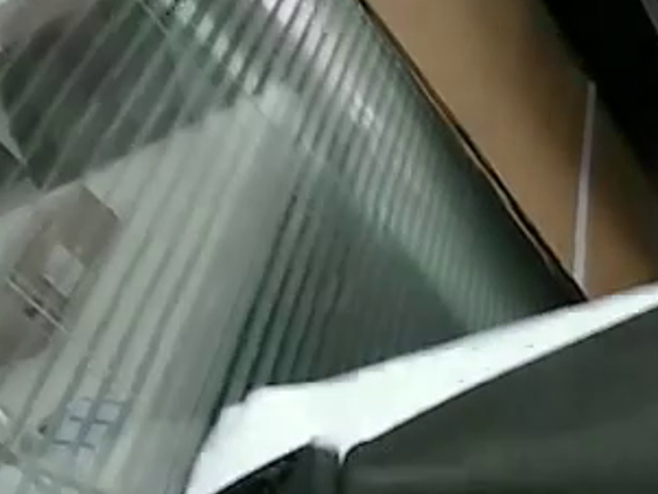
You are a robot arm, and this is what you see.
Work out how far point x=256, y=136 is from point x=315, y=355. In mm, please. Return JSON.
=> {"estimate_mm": 264}
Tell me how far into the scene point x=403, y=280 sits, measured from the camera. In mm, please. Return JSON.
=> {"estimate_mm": 1352}
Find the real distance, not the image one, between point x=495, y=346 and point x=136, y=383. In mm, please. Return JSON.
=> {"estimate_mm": 384}
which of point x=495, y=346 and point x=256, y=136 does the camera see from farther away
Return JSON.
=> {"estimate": "point x=256, y=136"}
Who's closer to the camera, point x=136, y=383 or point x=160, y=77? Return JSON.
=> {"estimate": "point x=136, y=383"}
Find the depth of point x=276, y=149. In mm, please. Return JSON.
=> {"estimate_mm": 1196}
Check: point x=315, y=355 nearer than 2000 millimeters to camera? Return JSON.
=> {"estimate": true}
